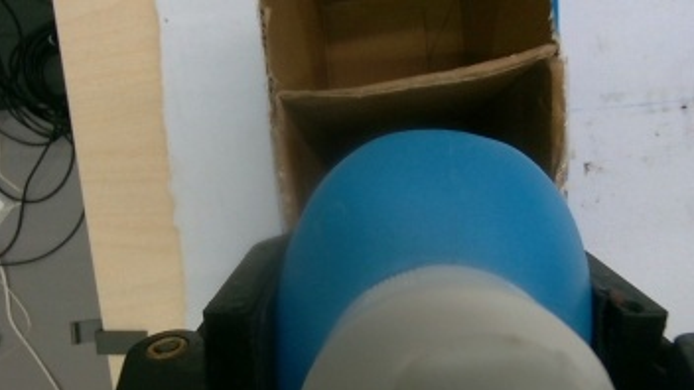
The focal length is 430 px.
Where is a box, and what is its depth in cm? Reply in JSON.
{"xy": [383, 65], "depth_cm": 30.0}
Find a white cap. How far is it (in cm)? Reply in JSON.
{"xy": [456, 385], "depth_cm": 5.0}
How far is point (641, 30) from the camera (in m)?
0.29
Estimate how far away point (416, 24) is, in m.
0.29
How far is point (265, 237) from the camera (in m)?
0.33
